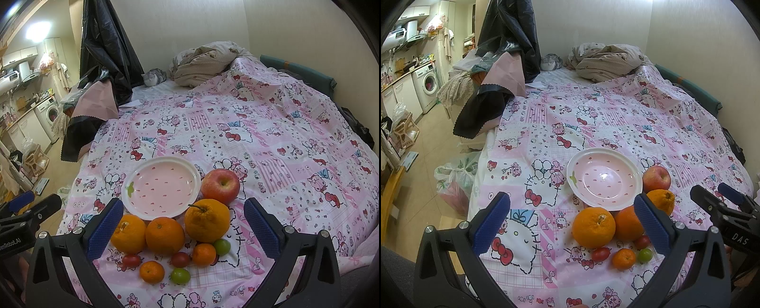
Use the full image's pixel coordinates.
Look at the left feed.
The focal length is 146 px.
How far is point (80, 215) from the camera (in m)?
0.305
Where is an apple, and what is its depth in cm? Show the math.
Pixel: (220, 186)
Opposite edges: (202, 180), (239, 190)
Size in the image = sqrt((239 - 202)^2 + (190 - 180)^2) = 38 px
Physical size ≈ 8.0 cm
Depth = focal length * physical size / size in the image = 146 * 8.0 / 38 = 30.7 cm
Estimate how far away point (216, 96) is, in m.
0.743
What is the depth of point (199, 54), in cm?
85.6
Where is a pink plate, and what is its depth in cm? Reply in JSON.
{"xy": [161, 187], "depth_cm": 37.3}
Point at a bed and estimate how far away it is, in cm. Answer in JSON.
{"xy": [272, 132], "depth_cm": 44.0}
